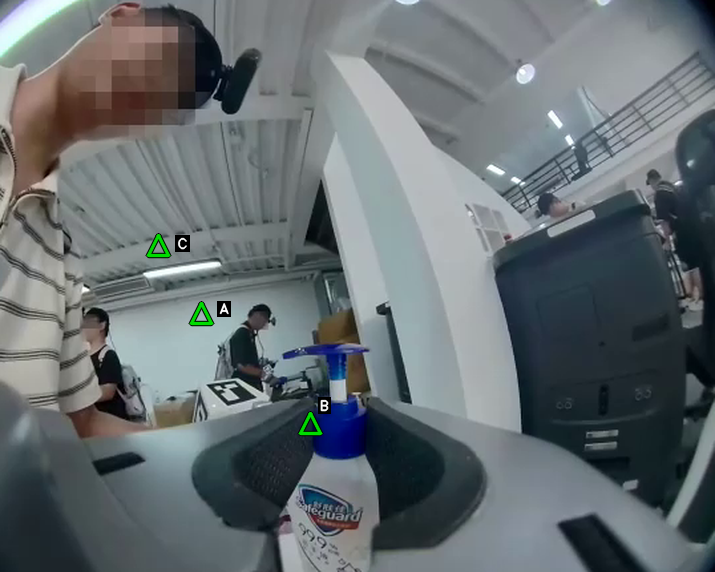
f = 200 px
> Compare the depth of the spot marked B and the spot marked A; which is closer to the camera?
the spot marked B
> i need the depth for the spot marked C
1.95 m
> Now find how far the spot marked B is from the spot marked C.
3.28 m
